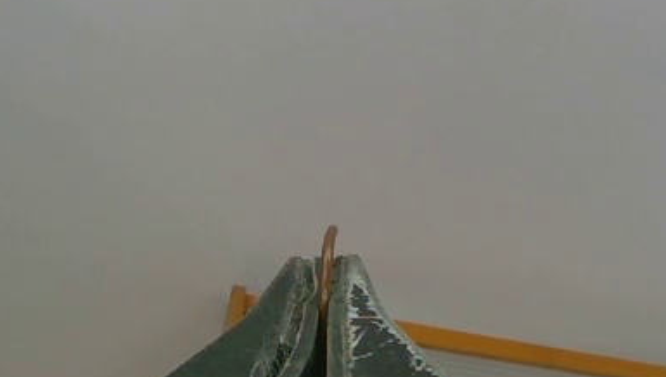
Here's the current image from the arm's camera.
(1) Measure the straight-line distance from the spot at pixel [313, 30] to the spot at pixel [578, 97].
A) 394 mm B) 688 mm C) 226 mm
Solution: C) 226 mm
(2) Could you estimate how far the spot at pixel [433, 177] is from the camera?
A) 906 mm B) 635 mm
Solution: B) 635 mm
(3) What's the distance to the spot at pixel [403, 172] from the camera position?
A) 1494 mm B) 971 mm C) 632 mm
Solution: C) 632 mm
